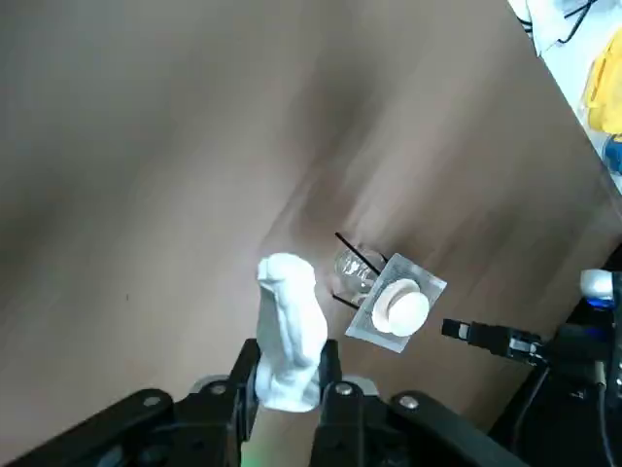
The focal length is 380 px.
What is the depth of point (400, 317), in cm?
48.8
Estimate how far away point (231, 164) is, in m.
0.462
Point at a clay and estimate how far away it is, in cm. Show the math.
Position in the image: (290, 330)
Edges: (290, 412), (292, 254)
Size in pixels = sqrt((292 - 290)^2 + (412 - 254)^2) = 158 px
Physical size: about 6.0 cm
Distance = focal length * physical size / size in pixels = 380 * 6.0 / 158 = 14.4 cm
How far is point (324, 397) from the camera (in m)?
0.107
